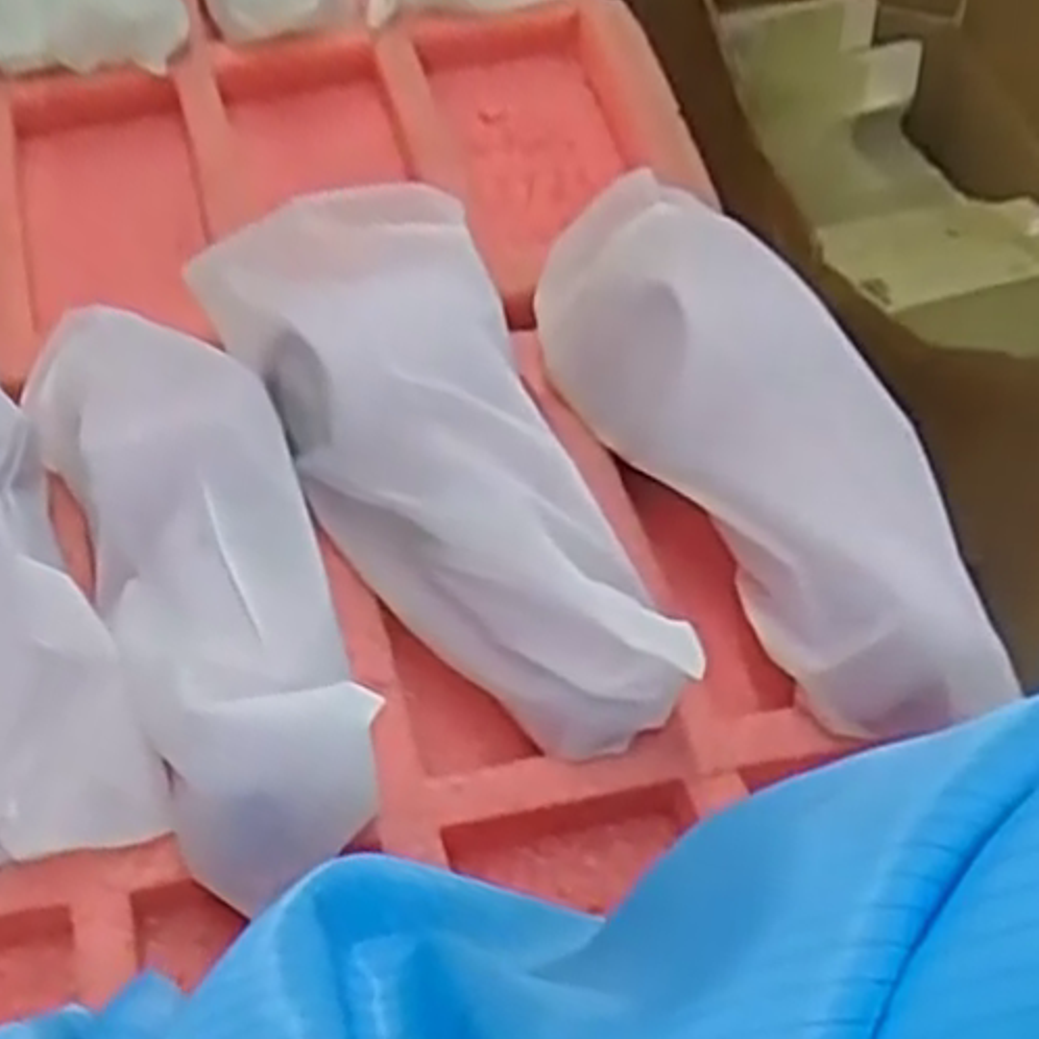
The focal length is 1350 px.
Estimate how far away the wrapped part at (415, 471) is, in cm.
38.3
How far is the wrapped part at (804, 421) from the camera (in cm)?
39.3
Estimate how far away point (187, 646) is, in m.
0.342
